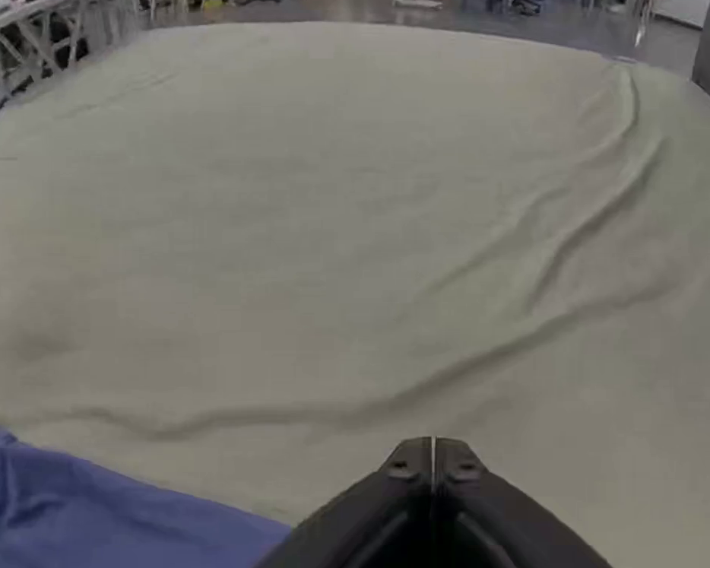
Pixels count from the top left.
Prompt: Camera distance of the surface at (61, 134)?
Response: 0.714 m.

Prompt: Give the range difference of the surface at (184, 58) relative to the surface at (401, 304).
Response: 0.590 m.

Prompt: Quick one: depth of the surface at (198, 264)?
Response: 0.437 m.

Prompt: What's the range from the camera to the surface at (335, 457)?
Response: 0.292 m.

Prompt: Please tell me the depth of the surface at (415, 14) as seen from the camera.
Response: 3.489 m.

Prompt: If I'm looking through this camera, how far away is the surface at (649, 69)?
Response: 0.948 m.

